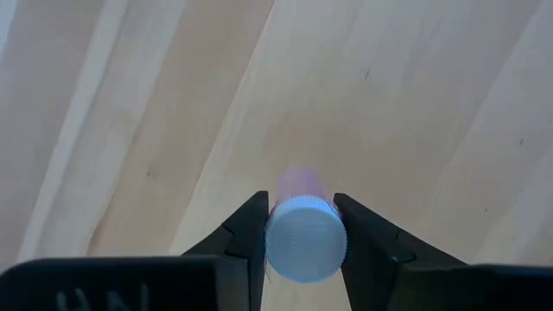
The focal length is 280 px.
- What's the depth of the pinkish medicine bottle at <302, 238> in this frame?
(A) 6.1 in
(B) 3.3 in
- B
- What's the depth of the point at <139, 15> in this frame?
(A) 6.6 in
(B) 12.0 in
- A
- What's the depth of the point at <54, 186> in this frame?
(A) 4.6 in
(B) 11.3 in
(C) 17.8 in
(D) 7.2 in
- D
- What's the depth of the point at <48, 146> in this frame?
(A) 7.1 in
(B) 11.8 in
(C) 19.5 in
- A
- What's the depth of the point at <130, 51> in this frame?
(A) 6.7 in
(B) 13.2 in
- A
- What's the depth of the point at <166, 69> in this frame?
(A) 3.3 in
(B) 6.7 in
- B
